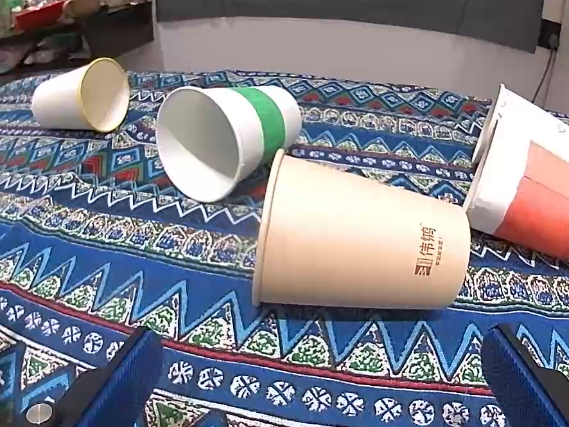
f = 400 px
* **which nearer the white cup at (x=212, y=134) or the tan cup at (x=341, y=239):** The tan cup.
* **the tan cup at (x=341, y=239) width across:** 5cm.
